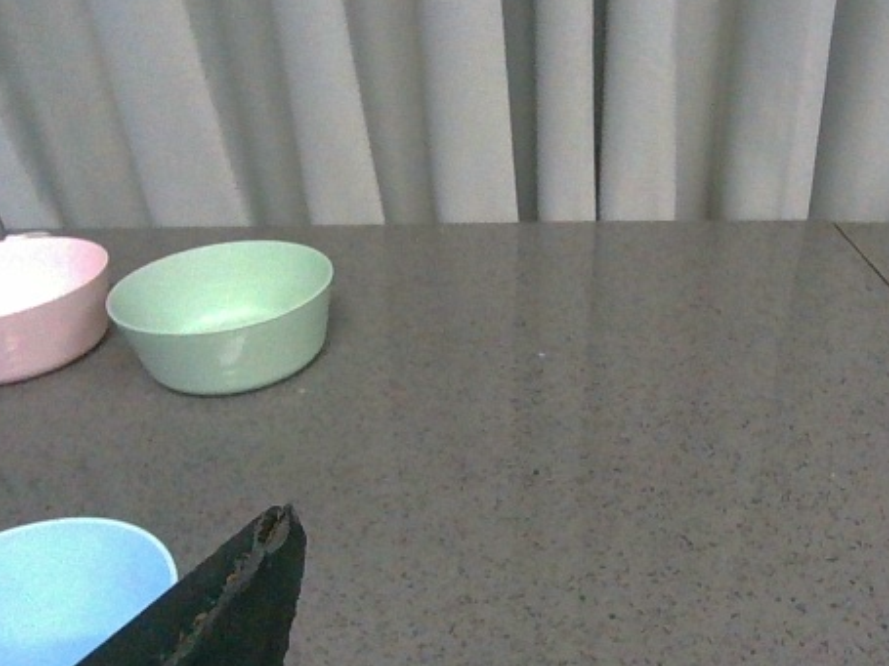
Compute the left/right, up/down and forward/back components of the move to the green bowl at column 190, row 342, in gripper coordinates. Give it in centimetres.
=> Left by 17.8 cm / down by 12.0 cm / forward by 25.6 cm
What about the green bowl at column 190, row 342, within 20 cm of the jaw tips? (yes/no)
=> No
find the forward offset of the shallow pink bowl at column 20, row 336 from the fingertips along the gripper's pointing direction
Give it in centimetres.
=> 28.1 cm
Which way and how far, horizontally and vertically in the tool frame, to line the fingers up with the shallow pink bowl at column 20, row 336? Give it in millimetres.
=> Left by 281 mm / down by 131 mm
